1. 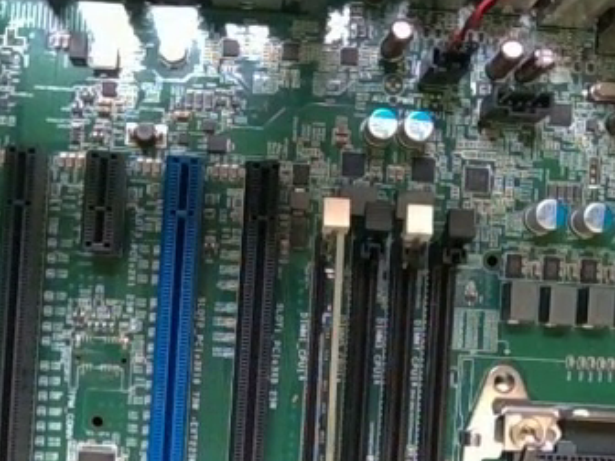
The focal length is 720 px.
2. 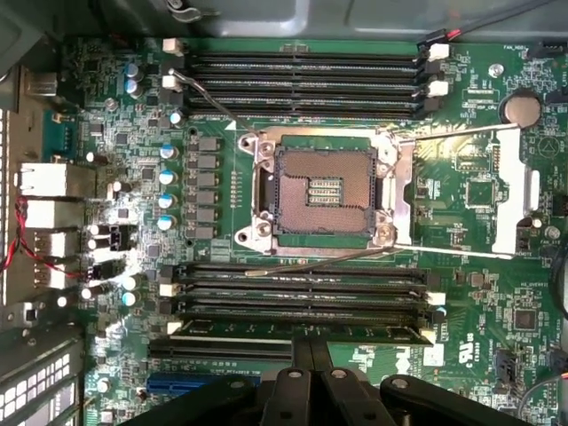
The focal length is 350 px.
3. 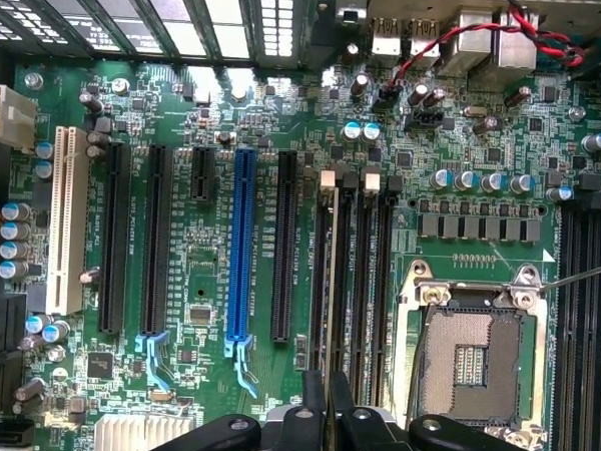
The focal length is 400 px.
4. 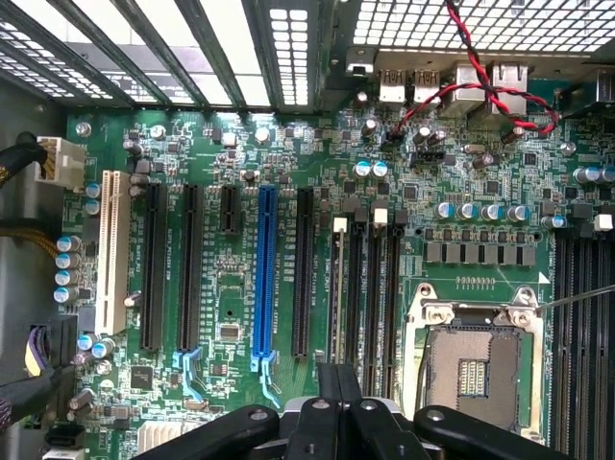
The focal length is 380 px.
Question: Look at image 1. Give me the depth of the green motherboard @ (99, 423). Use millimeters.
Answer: 183 mm

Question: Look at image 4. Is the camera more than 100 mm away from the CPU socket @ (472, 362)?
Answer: yes

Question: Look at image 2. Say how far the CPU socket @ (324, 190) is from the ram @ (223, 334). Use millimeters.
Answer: 98 mm

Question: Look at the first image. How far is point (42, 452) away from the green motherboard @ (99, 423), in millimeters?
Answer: 17 mm

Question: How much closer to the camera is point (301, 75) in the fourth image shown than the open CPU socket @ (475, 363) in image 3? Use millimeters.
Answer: 33 mm

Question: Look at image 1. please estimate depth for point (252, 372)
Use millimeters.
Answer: 185 mm

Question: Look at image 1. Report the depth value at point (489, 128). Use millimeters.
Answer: 203 mm

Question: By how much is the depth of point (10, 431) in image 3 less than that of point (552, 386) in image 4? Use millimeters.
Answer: 28 mm

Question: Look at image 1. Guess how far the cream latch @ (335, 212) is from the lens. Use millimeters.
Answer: 177 mm

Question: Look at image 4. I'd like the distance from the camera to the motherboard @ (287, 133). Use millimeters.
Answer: 211 mm

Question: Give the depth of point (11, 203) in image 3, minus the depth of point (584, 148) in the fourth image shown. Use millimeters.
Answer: -29 mm

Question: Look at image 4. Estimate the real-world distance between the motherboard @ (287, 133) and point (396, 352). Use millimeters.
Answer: 136 mm

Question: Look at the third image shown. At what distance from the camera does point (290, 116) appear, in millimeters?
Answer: 198 mm

